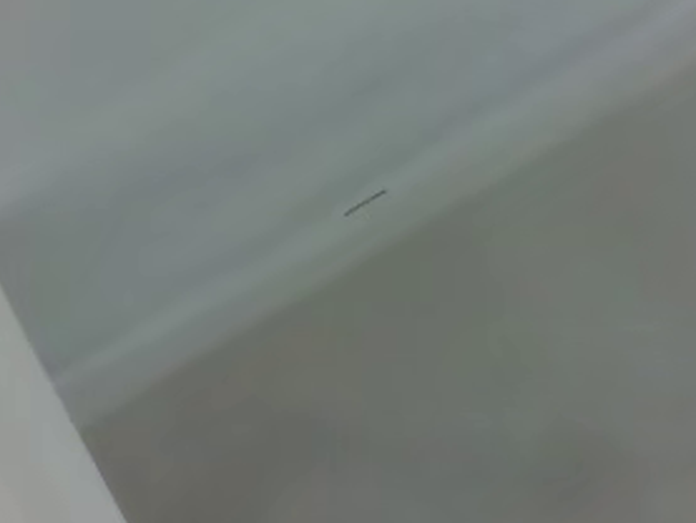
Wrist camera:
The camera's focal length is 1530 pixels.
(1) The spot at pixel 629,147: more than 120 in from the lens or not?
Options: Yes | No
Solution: No
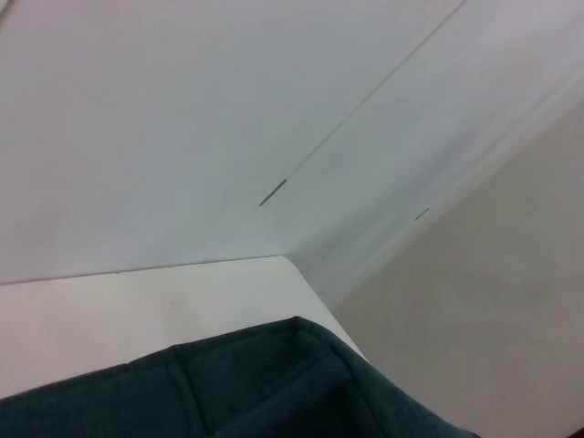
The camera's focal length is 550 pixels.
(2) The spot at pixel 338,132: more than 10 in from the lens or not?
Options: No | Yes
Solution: Yes
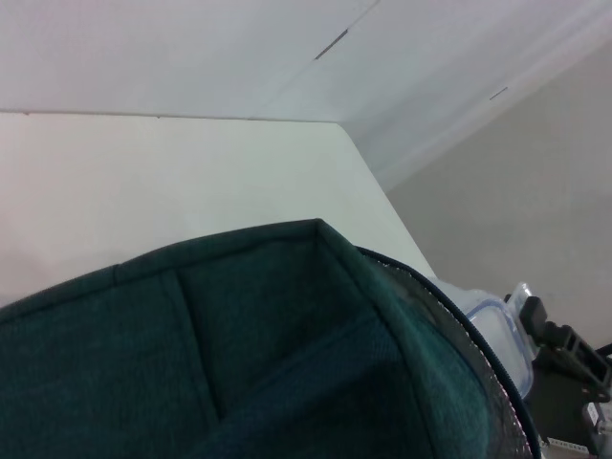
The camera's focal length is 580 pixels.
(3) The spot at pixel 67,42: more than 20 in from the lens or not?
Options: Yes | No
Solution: No
